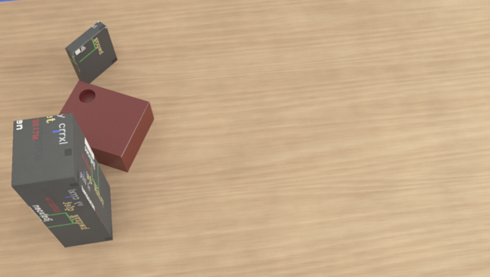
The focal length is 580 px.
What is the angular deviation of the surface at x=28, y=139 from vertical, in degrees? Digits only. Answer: 90
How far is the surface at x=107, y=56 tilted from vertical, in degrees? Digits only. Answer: 0
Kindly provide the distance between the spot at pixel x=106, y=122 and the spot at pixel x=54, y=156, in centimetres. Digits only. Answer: 15
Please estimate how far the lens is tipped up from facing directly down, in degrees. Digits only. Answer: 29
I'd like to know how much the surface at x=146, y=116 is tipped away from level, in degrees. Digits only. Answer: 90
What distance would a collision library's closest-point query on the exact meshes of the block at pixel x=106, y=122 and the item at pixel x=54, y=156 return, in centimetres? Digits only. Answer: 2
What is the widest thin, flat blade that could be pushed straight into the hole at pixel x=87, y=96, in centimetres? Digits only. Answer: 2
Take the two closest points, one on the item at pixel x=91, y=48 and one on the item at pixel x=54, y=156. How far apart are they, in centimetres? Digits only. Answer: 13
